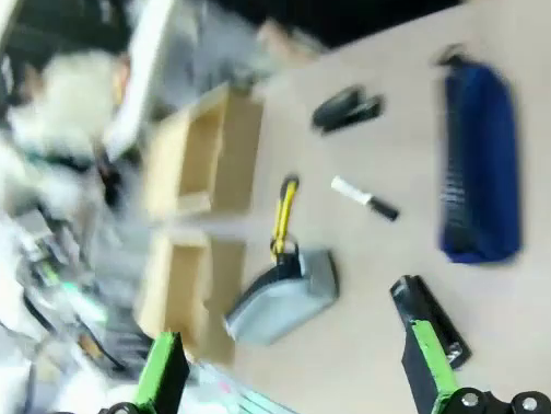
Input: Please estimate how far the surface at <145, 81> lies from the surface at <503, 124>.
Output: 192.3 cm
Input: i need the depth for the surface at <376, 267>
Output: 50.6 cm
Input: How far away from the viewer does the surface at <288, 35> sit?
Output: 71.7 cm
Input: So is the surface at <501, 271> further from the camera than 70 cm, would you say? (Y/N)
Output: N
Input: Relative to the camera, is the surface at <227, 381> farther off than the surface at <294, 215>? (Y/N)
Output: Y
